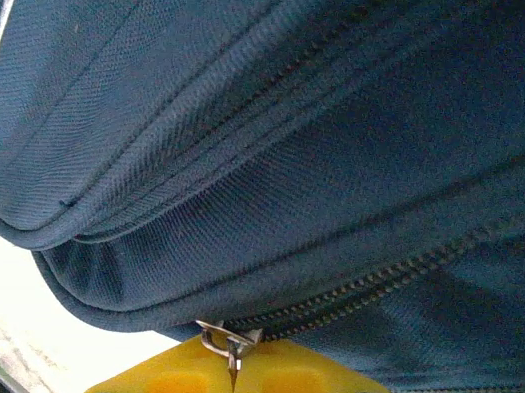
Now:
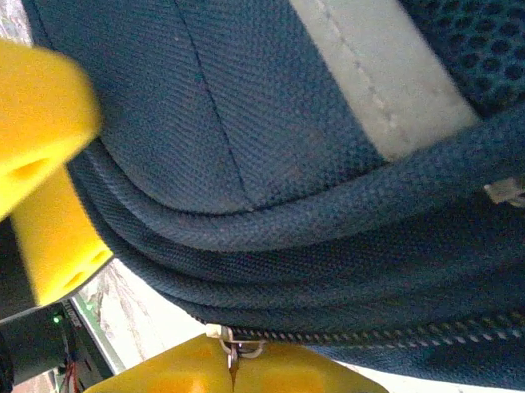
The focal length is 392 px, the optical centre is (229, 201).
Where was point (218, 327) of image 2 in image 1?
moved
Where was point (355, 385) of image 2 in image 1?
on the gripper
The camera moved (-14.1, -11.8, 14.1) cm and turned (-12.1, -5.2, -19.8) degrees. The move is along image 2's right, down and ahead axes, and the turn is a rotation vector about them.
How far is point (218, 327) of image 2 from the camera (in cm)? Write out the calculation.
In image 1: it moved, so can't triangulate
Depth by eye ~ 8.1 cm
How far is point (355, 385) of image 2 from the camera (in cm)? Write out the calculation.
In image 1: it moves with the camera, so can't triangulate
Depth by eye ~ 6.5 cm
